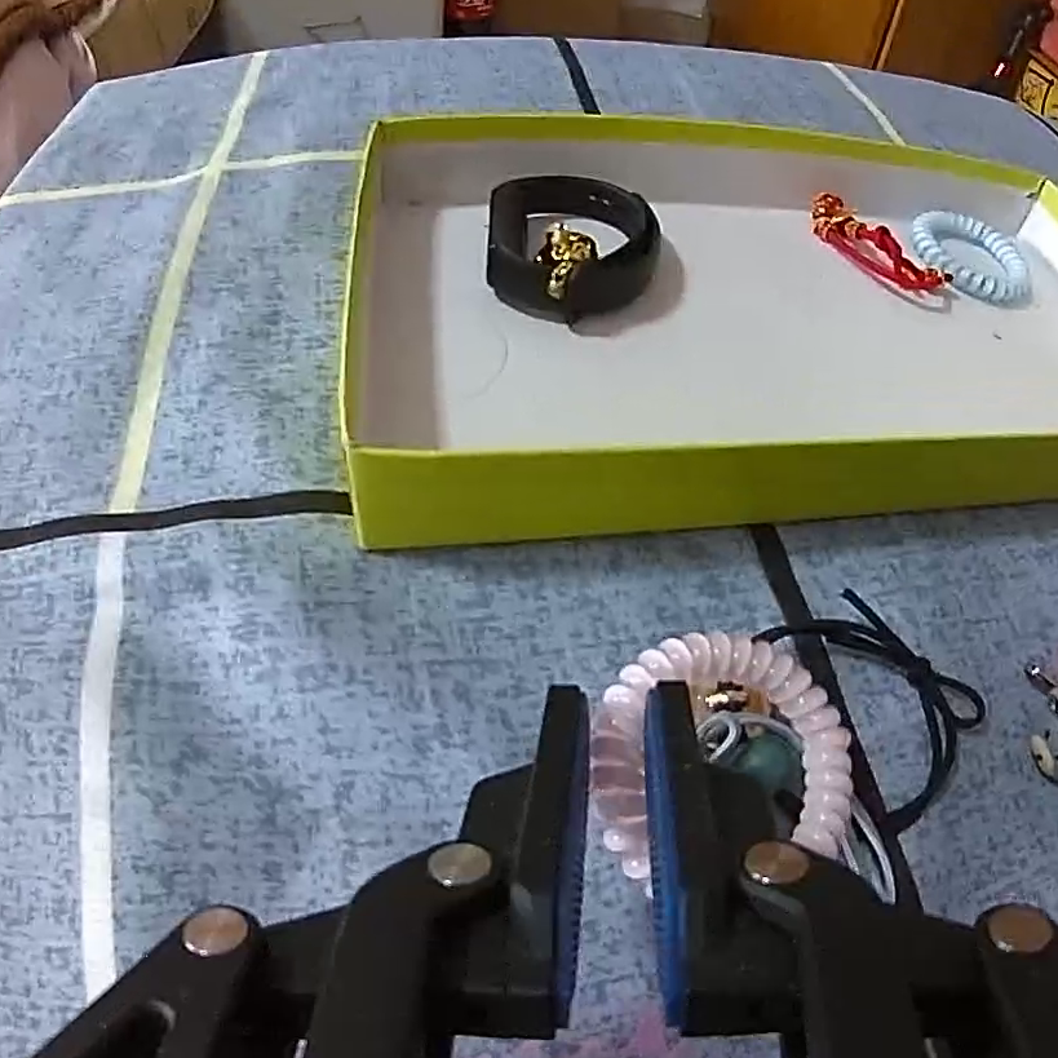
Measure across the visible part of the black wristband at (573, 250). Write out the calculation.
Actual span ≈ 4.9 cm
Opposite edges: (488, 245), (656, 255)
Apparent span = √((656 - 488)² + (255 - 245)²) = 168 px
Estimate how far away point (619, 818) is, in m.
0.125
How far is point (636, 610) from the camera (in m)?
0.172
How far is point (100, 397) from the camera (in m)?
0.184
